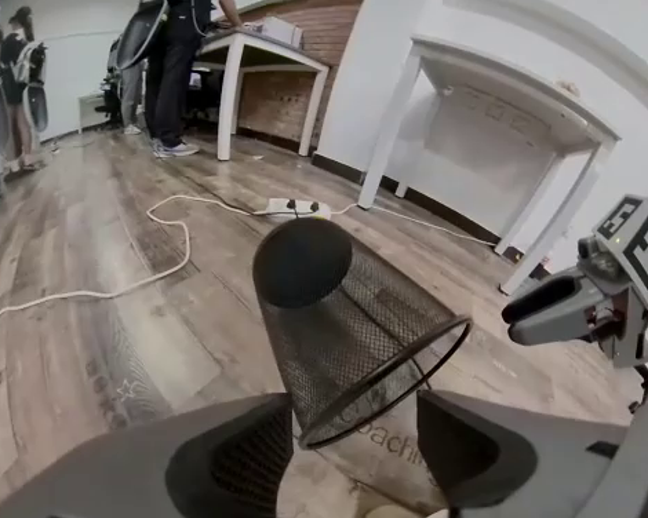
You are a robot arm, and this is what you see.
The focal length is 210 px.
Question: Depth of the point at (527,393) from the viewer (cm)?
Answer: About 30.3 cm

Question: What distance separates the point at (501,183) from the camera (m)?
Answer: About 0.937 m

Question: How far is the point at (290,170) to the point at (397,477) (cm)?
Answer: About 142.0 cm

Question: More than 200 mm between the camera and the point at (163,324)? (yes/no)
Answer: Yes

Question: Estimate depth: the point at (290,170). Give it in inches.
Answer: About 50.1 in

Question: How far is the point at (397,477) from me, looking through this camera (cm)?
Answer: About 18.7 cm

